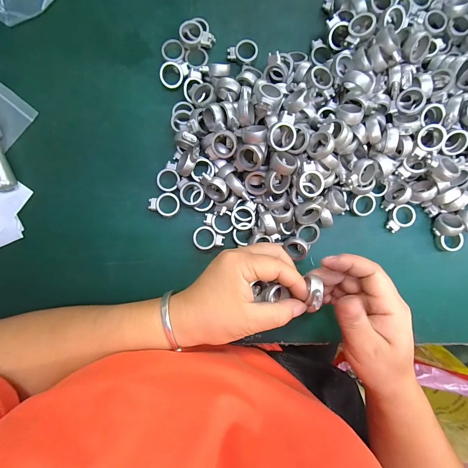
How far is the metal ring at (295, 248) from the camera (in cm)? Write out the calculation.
Edge pixels: (288, 238), (304, 257)
True size ≈ 2.8 cm
Size in the image = √((304 - 288)² + (257 - 238)²) = 25 px
Focal length ≈ 270 px
Depth = focal length × true size / size in the image = 270 × 2.8 / 25 = 30.2 cm
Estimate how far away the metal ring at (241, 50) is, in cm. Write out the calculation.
Edge pixels: (226, 51), (258, 51)
True size ≈ 3.6 cm
Size in the image = 258 - 226 = 32 px
Depth = focal length × true size / size in the image = 270 × 3.6 / 32 = 30.4 cm
